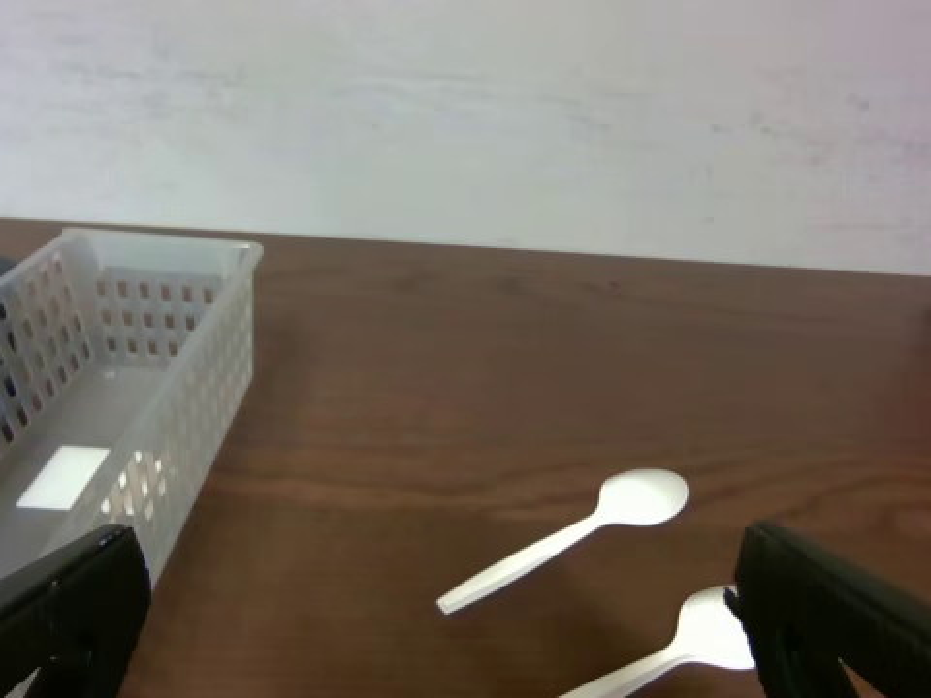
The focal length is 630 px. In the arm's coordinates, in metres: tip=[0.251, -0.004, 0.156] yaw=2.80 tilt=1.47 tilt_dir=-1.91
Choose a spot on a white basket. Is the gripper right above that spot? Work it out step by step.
White basket: at (49, 427)
Where the gripper would land: below the picture
Error right in the picture ≈ -0.210 m
Error up in the picture ≈ 0.215 m
Picture right, in the arm's axes = (cos(yaw), sin(yaw)) = (cos(2.80), sin(2.80)) = (-0.942, 0.335)
Picture up, in the arm's axes = (-sin(yaw), cos(yaw)) = (-0.335, -0.942)
Move = error right × picture right + error up × picture up = -0.210 × (-0.942, 0.335) + 0.215 × (-0.335, -0.942) = (0.126, -0.273) m
New position = tip + move = (0.251, -0.004) + (0.126, -0.273) = (0.377, -0.277) m
Length of the move = √(0.126² + (-0.273)²) = 0.301 m
Lined up (within 0.02 m)? 0.301 ≥ 0.02, so no
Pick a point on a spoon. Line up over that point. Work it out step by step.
Spoon: at (565, 538)
Where the gripper would land: below the picture
Error right in the picture ≈ 0.075 m
Error up in the picture ≈ 0.159 m
Picture right, in the arm's axes = (cos(yaw), sin(yaw)) = (cos(2.80), sin(2.80)) = (-0.942, 0.335)
Picture up, in the arm's axes = (-sin(yaw), cos(yaw)) = (-0.335, -0.942)
Move = error right × picture right + error up × picture up = 0.075 × (-0.942, 0.335) + 0.159 × (-0.335, -0.942) = (-0.124, -0.125) m
New position = tip + move = (0.251, -0.004) + (-0.124, -0.125) = (0.127, -0.129) m
Length of the move = √((-0.124)² + (-0.125)²) = 0.176 m
Lined up before the move (within 0.02 m)? 0.176 ≥ 0.02, so no
